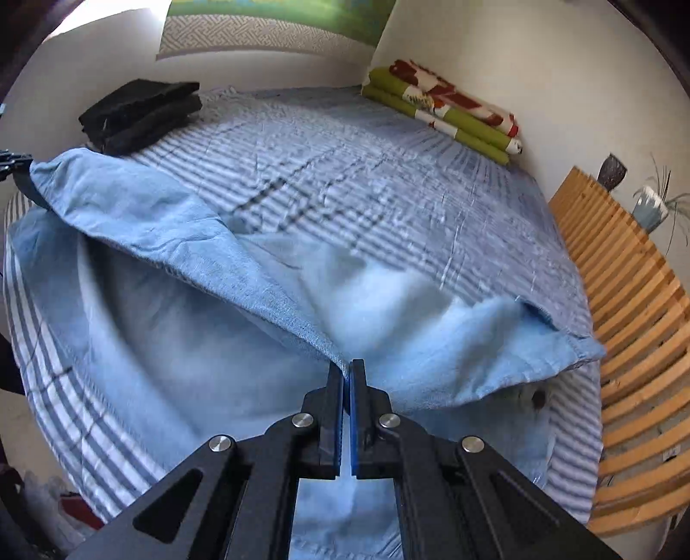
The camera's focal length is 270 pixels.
Question: Seen from the camera, which is farther off, pixel x=277, y=87 or the striped bedspread near x=367, y=189?
Answer: pixel x=277, y=87

Question: Which is farther away in this picture, pixel x=214, y=340 or pixel x=443, y=213?
Answer: pixel x=443, y=213

Question: Estimate depth: pixel x=340, y=85. Answer in centimeters.
Answer: 122.0cm

Question: Between the striped bedspread near x=367, y=189 and pixel x=214, y=340, how far is it in centimeters?
Answer: 35.7cm

Question: Please tell me whether pixel x=413, y=200 or pixel x=450, y=113 is farther from the camera.
Answer: pixel x=450, y=113

Question: Depth estimate for pixel x=177, y=157, please. Answer in centimeters.
Answer: 38.0cm

Question: how far pixel x=177, y=157 from pixel x=277, y=87
Answer in centimeters.
Answer: 87.3cm

